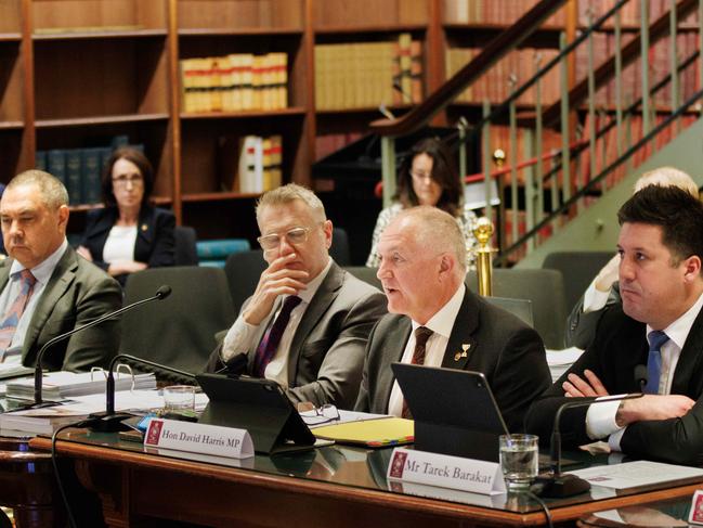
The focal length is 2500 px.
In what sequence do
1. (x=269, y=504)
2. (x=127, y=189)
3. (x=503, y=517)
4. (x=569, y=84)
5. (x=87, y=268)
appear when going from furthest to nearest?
(x=569, y=84), (x=127, y=189), (x=87, y=268), (x=269, y=504), (x=503, y=517)

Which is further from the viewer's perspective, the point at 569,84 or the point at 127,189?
the point at 569,84

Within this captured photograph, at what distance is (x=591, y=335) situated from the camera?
309 inches

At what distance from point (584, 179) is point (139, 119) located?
2.44m

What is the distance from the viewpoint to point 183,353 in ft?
31.2

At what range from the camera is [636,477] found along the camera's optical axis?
15.6ft

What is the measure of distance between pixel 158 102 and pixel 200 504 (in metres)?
8.51

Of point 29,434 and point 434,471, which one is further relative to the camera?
point 29,434

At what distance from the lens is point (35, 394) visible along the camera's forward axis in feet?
21.3

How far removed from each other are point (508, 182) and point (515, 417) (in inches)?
328

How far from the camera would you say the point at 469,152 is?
1391cm

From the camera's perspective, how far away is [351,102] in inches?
583

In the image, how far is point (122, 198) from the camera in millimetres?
12088

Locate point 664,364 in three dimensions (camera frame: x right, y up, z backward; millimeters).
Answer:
(686, -221, -5482)

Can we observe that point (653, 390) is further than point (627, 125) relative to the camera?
No

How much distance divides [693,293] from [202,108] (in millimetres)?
8727

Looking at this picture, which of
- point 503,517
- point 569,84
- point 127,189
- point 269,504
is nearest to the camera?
point 503,517

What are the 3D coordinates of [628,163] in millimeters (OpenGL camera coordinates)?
(1357, 493, -12235)

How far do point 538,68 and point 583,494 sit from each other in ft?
32.6

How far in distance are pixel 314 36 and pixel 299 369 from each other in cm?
778

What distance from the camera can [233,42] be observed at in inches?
573

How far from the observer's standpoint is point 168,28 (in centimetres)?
1355

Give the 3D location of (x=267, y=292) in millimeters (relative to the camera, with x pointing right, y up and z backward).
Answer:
(-247, -82, -7321)
